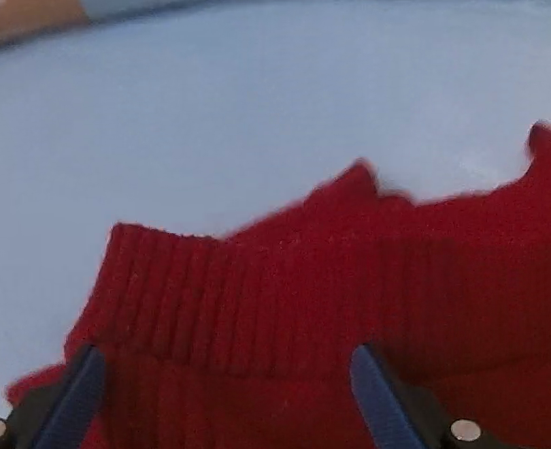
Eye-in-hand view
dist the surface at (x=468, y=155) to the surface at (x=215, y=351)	0.20 metres
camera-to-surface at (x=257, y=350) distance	0.14 metres
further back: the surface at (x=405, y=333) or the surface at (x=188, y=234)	The surface at (x=188, y=234)
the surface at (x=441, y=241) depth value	0.16 metres
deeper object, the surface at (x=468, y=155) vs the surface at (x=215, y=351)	The surface at (x=468, y=155)
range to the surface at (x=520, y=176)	0.23 metres
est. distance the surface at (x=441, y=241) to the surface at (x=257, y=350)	0.08 metres
